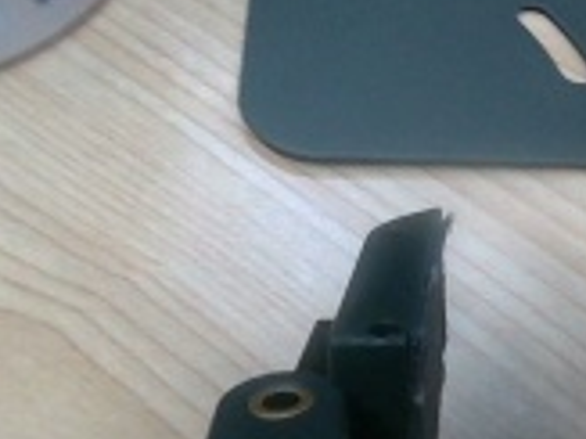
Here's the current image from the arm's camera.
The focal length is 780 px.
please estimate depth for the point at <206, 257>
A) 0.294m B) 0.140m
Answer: B
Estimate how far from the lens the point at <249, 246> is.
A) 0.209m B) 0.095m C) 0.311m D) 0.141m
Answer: D
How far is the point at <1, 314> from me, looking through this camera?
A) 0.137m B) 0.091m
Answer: A
